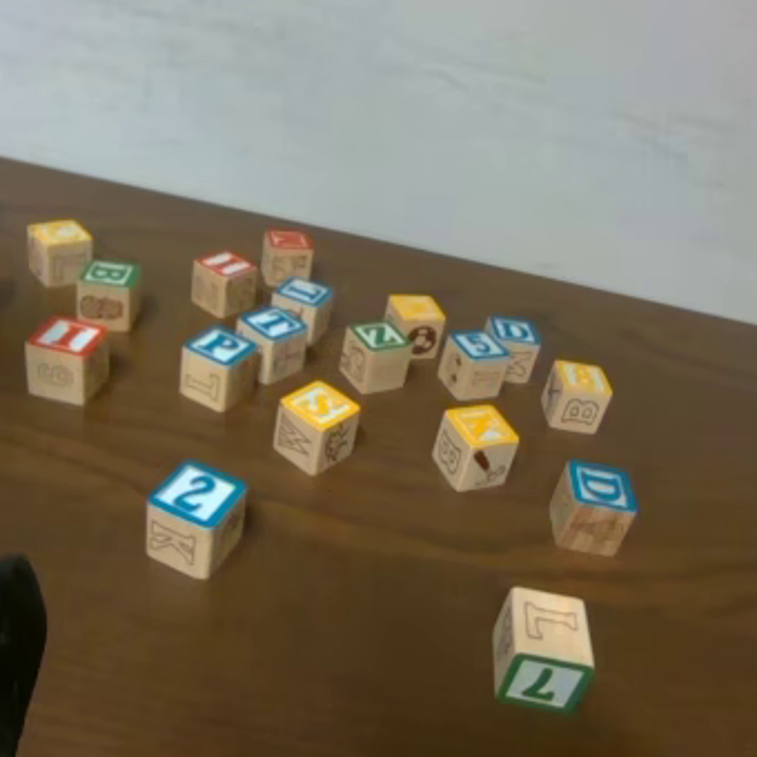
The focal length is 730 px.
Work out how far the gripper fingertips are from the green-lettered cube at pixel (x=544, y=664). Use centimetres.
19.0
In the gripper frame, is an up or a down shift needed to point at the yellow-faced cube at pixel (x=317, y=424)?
down
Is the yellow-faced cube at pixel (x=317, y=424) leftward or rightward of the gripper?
left
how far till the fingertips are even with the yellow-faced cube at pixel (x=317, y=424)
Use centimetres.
22.6
